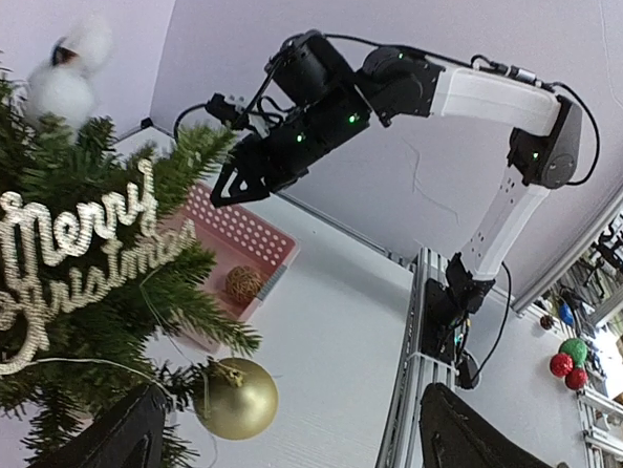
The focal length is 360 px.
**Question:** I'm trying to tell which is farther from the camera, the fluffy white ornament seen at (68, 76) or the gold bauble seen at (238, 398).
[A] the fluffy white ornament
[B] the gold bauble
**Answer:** B

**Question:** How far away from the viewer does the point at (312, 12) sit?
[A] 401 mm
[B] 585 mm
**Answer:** B

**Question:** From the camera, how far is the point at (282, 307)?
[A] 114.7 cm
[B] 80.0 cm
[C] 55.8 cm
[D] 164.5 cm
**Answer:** C

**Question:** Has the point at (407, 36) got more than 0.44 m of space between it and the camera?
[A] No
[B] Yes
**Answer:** B

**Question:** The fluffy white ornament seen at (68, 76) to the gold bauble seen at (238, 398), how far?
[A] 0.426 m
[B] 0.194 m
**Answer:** B

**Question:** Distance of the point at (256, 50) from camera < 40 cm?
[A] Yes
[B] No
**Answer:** B

